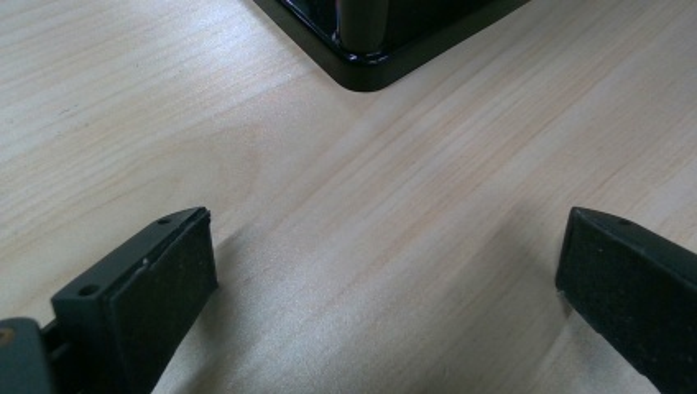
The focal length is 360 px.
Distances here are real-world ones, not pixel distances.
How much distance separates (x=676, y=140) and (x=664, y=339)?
9.0 cm

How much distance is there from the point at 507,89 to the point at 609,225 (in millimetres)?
70

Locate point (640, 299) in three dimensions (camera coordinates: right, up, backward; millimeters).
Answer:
(53, -19, -65)

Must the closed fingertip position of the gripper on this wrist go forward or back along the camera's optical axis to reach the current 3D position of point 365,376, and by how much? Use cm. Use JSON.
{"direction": "back", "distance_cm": 2.7}

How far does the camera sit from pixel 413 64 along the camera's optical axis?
128 millimetres

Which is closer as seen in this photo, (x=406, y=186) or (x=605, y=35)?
(x=406, y=186)

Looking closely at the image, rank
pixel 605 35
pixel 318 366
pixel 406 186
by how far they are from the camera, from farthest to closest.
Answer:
pixel 605 35
pixel 406 186
pixel 318 366

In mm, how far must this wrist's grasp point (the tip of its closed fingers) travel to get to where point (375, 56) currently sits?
54

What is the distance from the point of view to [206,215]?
0.269 feet

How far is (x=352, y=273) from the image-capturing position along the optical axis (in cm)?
9.8

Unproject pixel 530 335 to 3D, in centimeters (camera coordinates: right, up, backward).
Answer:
(4.6, -3.6, -9.1)

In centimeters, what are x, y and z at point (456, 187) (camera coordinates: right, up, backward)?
(3.3, 0.3, -10.9)

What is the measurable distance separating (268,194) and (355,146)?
3.2 centimetres

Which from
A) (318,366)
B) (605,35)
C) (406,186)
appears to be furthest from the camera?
(605,35)

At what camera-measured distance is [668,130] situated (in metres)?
0.120

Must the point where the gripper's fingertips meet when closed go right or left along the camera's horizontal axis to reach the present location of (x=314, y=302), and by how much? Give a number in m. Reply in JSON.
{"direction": "left", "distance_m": 0.019}

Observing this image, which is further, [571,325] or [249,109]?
[249,109]

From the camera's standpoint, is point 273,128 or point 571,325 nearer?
point 571,325

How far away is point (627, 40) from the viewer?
13.9 centimetres

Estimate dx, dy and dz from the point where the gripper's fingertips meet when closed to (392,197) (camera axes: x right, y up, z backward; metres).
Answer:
(0.003, 0.007, 0.006)

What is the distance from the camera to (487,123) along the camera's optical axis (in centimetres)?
12.0

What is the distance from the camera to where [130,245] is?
6.7cm

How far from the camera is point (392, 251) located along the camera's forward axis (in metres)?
0.100

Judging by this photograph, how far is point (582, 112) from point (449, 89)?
46mm

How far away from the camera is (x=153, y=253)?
0.065 m

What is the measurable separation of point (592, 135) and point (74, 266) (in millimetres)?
164

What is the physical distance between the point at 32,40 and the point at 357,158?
136mm
